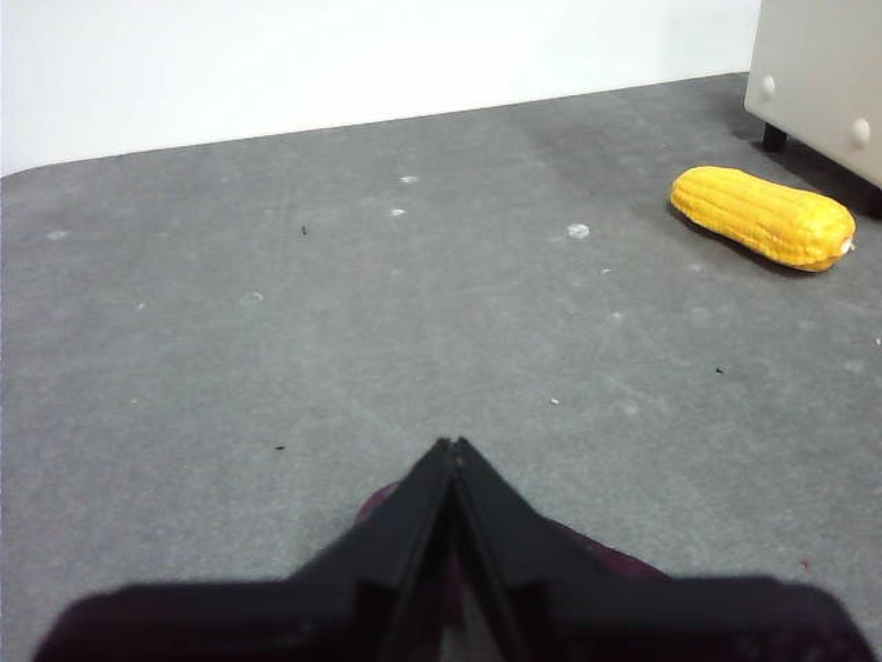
In the real world, how wide is the corn cob near [761, 215], in cm? No need to be exact.
about 4 centimetres
Depth reading at the corn cob near [761, 215], in cm? No need to be exact.
about 38 centimetres
What is the longest dimension of the corn cob near [761, 215], in cm? No need to be exact.
about 13 centimetres
